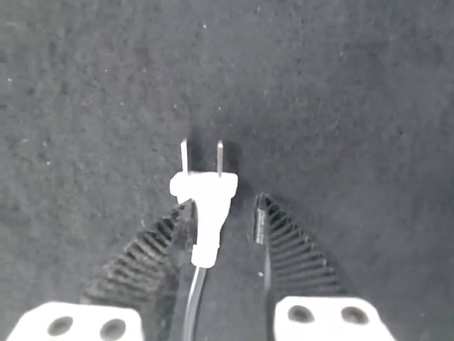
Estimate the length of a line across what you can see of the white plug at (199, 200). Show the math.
Real span ≈ 2.3 cm
Edge pixels: (170, 192), (229, 209)
Span in pixels = sqrt((229 - 170)^2 + (209 - 192)^2) = 61 px
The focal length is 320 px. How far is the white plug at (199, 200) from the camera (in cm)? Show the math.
Depth = focal length * real span / span in pixels = 320 * 2.3 / 61 = 12.1 cm
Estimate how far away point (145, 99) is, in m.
0.11
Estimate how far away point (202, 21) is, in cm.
10.2
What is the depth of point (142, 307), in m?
0.08
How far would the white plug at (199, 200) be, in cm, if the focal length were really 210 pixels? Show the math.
Depth = focal length * real span / span in pixels = 210 * 2.3 / 61 = 7.9 cm
